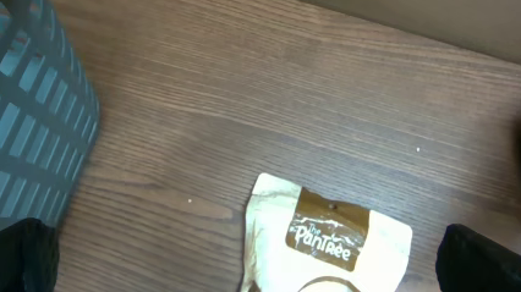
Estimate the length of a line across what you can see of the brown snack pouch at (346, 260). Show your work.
Actual span ≈ 14.8 cm
Endpoints: (245, 246), (404, 269)
Apparent span = √((404 - 245)² + (269 - 246)²) = 161 px
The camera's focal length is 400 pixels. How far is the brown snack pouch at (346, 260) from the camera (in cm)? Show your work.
Distance = focal length × actual span / apparent span = 400 × 14.8 / 161 = 36.8 cm
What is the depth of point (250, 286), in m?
0.356
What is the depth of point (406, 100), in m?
0.432
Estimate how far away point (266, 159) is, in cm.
40.7
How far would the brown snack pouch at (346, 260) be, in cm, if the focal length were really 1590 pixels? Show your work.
Distance = focal length × actual span / apparent span = 1590 × 14.8 / 161 = 146.2 cm
